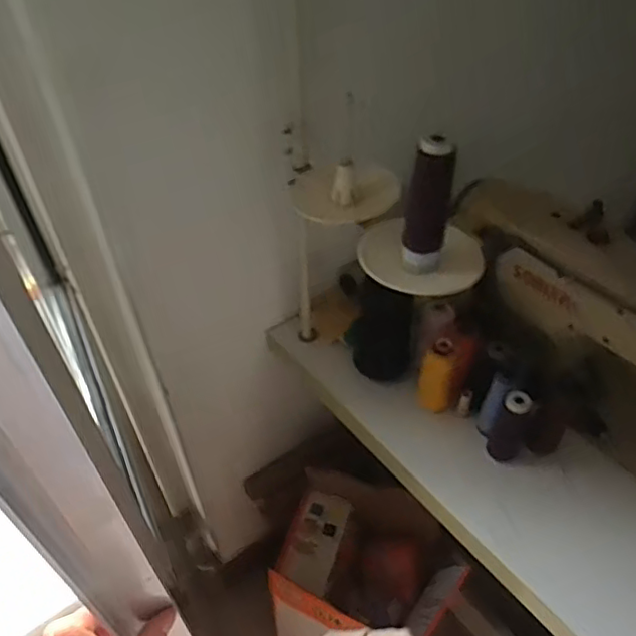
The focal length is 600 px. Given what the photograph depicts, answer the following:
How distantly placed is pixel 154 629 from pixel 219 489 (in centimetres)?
86.7

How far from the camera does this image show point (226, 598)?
4.051 feet

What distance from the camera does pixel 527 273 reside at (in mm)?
809

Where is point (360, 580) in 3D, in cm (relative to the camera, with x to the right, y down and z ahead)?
(7.8, 47.4, 103.8)

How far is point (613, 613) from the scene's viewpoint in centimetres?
66.0

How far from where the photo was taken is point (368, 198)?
0.70 metres

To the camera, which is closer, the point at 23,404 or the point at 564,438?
the point at 23,404

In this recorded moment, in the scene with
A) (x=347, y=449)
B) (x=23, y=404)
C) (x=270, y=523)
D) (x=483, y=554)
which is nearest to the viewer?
(x=23, y=404)

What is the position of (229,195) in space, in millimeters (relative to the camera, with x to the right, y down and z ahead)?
(-121, -163, 839)

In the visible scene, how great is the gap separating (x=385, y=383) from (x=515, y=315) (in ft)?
0.66

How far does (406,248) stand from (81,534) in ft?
1.39

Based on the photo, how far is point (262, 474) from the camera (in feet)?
3.80

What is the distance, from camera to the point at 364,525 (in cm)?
108.8

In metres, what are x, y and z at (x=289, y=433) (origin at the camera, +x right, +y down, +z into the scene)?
(-0.053, 0.217, 1.099)

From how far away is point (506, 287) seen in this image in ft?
2.77

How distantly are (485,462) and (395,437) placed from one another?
0.398 feet

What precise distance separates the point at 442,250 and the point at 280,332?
1.319 ft

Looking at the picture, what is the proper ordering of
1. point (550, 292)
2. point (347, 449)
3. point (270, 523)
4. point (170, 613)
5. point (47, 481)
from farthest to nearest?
point (270, 523) → point (347, 449) → point (550, 292) → point (170, 613) → point (47, 481)

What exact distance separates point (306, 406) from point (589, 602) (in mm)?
535

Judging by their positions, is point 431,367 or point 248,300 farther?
point 248,300

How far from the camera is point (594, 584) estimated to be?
0.69m

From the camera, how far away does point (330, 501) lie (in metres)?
1.11

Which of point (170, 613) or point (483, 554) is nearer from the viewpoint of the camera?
point (170, 613)
